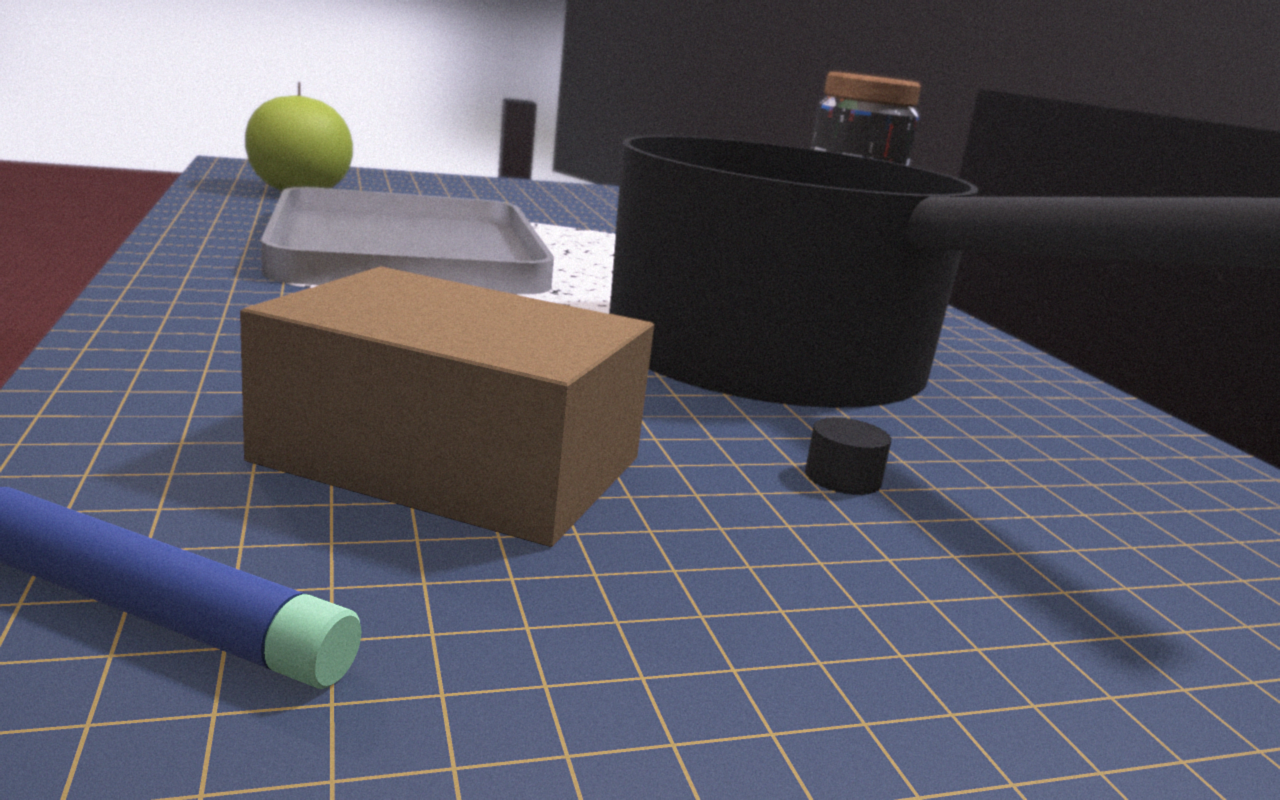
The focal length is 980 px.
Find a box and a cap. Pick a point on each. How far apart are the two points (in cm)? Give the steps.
Box: pixel (445, 397), depth ≈ 28.6 cm
Cap: pixel (847, 456), depth ≈ 34.5 cm
Difference across the image ≈ 13.1 cm
Depth difference = 34.5 − 28.6 = 5.9 cm
Total distance = √(difference across the image² + depth difference²) = √(13.1² + 5.9²) = 14.4 cm
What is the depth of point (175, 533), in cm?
27.3
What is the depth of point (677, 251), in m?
0.427
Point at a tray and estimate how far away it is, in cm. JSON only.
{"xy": [403, 234], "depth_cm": 64.9}
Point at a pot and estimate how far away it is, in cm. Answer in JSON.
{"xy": [853, 260], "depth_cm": 40.8}
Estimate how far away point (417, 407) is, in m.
0.290
